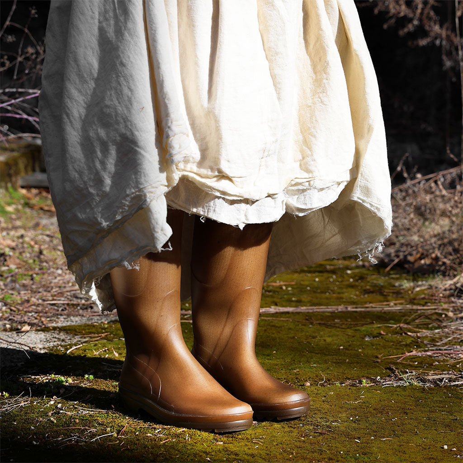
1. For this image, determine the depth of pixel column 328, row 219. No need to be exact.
Estimated at 1.43 metres.
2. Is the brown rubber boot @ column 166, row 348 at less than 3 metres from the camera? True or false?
true
